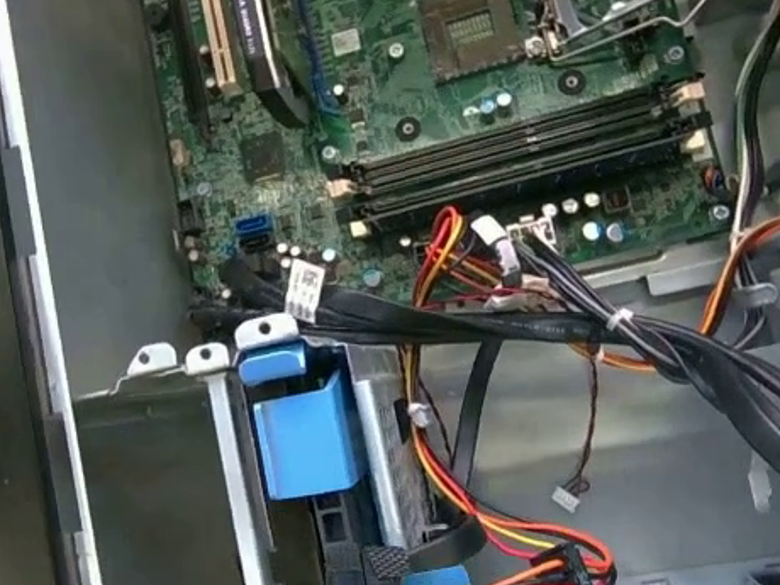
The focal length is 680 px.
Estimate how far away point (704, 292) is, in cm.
29.1
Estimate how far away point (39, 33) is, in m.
0.239
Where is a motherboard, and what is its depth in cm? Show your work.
Pixel: (375, 66)
Endpoints: (163, 101), (702, 101)
Size in pixels = 702 - 163 = 539 px
Physical size: about 25.1 cm
Depth = focal length * physical size / size in pixels = 680 * 25.1 / 539 = 31.7 cm
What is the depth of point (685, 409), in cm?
29.6
